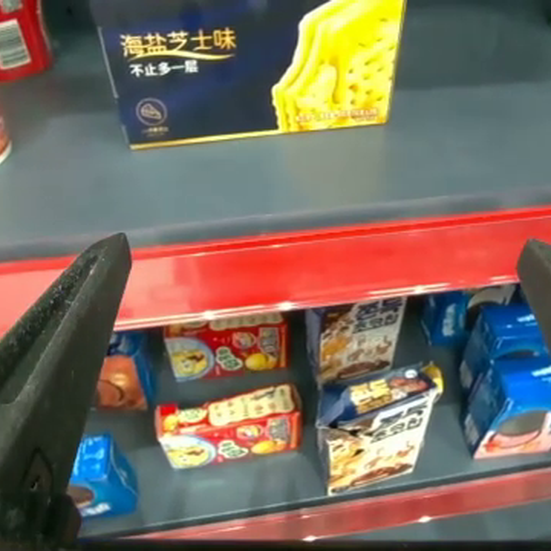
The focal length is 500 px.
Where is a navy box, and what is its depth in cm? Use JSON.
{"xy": [253, 69], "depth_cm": 26.4}
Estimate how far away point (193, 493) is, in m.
0.53
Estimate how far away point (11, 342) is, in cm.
8.6
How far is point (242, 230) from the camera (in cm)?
24.0
